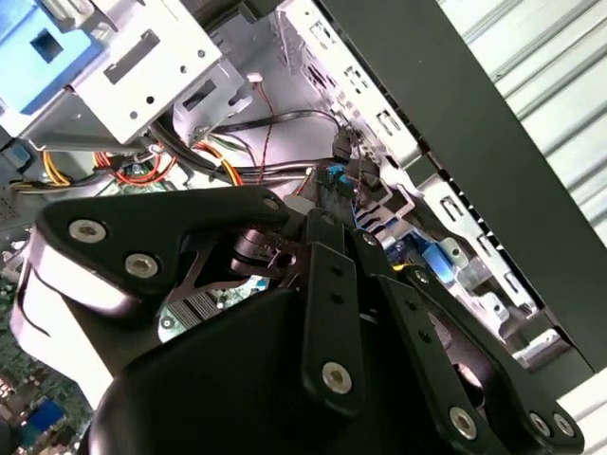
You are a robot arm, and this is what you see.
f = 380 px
The surface at (x=302, y=374) lies at a distance from the surface at (x=440, y=347) of about 4.0 centimetres.
The estimated depth of the surface at (x=82, y=208) from the camera is 7.6 centimetres.
From where the picture was taken, the surface at (x=440, y=347) is about 8.5 centimetres away.
The distance from the camera to the surface at (x=302, y=374) is 6.1 centimetres.
Measured point to point, the surface at (x=122, y=167) and the surface at (x=544, y=263) are 30.2 centimetres apart.
